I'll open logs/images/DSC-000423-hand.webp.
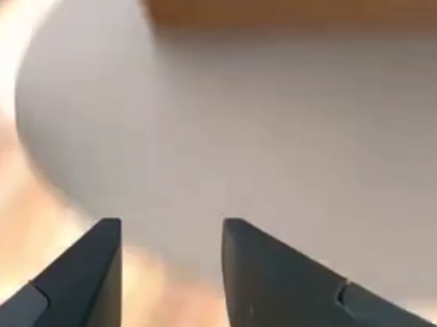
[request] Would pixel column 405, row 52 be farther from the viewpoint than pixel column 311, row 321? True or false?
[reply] true
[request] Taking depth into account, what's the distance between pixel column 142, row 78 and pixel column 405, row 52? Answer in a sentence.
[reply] It's about 5.1 inches.
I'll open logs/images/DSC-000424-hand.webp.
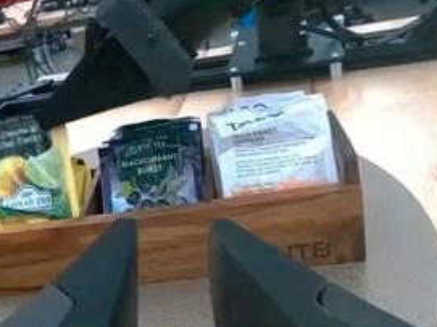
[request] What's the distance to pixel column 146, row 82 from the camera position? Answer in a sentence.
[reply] That's 11.7 inches.
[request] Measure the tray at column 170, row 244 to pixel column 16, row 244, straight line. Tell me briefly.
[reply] 3.7 inches
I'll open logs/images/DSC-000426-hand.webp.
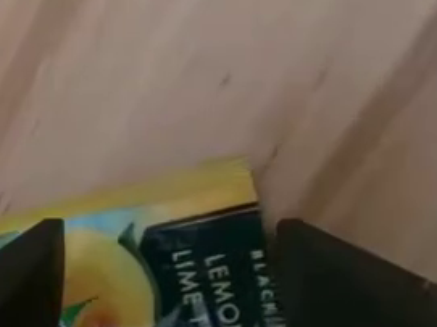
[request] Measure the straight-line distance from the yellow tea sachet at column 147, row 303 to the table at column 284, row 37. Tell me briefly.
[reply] approx 2.5 inches
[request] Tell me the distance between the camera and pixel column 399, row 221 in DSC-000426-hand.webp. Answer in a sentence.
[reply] The depth is 4.3 inches.
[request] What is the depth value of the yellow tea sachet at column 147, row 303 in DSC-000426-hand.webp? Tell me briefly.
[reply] 4.5 inches or so.
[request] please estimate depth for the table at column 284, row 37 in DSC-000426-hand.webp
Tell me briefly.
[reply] Roughly 4.4 inches.
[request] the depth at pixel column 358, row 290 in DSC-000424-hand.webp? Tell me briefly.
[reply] Somewhere near 11.5 inches.
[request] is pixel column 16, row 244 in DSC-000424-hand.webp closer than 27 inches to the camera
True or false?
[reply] true
